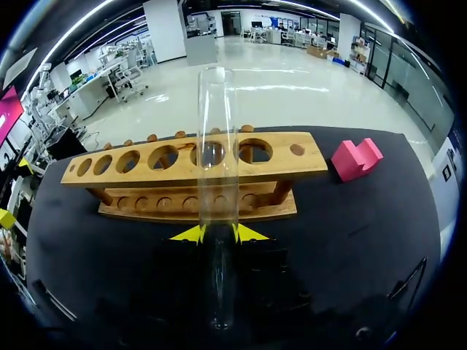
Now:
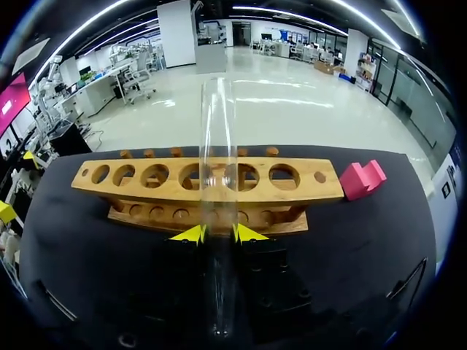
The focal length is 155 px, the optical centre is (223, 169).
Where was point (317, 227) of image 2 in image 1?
[307, 211]
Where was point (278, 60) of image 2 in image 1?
[270, 47]
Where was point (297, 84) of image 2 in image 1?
[290, 70]
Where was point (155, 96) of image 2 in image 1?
[147, 92]
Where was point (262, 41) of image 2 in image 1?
[252, 30]
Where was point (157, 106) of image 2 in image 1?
[151, 101]
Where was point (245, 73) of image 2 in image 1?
[237, 62]
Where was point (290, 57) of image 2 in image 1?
[282, 43]
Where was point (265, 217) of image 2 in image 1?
[249, 201]
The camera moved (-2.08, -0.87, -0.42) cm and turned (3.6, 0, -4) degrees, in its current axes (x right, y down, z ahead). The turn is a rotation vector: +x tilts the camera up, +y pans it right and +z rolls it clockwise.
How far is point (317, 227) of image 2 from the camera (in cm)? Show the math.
Same point in image 1: (307, 211)
Lens distortion: too large to triangulate
Estimated depth ≈ 14.9 cm
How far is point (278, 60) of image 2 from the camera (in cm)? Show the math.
Same point in image 1: (270, 47)
Lens distortion: too large to triangulate
Estimated depth ≈ 408.6 cm
